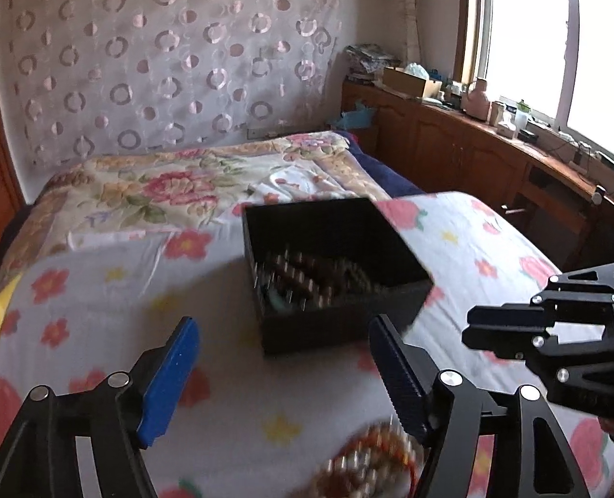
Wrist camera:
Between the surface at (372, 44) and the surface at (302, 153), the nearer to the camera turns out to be the surface at (302, 153).
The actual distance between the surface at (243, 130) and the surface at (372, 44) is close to 1.24 m.
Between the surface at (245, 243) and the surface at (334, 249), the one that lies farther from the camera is the surface at (334, 249).
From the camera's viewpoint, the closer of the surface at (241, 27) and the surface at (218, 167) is the surface at (218, 167).
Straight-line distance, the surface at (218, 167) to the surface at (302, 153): 0.37 m.
